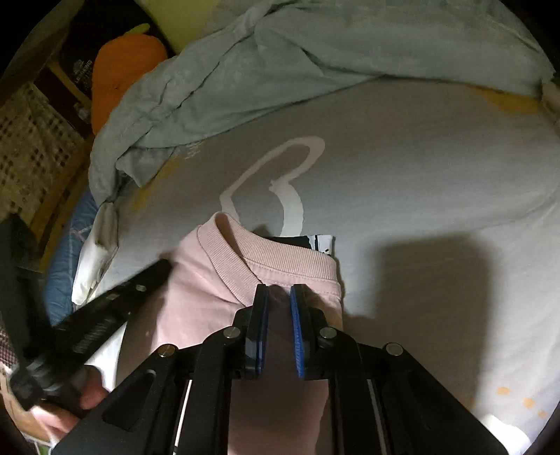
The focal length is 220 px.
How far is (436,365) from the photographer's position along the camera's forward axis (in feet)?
0.253

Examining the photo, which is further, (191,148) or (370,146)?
(191,148)

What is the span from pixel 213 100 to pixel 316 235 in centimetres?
32.5

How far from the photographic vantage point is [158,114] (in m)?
0.360

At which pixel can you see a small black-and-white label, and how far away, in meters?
[320, 242], 0.141 meters

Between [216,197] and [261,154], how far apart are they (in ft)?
0.242

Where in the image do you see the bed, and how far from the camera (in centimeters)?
(420, 196), 12.7 centimeters

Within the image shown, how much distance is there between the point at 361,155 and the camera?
0.173m

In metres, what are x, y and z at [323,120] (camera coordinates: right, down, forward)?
(0.053, -0.135, 0.223)

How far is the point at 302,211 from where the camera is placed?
0.558ft

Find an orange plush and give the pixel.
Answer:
(123, 70)

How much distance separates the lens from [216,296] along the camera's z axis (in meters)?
0.128

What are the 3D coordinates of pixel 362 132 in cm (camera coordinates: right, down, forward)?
(8.4, -10.4, 18.6)

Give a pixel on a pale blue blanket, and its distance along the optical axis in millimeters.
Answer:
(245, 70), 263 millimeters

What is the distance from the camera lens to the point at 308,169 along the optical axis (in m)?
0.194

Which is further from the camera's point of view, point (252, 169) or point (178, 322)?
point (252, 169)

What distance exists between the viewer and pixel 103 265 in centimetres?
28.1

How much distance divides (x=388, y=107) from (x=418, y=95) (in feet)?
0.164

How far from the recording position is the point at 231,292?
124mm

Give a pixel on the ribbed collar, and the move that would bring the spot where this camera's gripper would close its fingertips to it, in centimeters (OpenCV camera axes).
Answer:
[266,252], offset (-0.8, -2.7, -0.1)

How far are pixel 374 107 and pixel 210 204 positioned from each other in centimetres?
22.2

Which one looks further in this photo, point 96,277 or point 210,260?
point 96,277
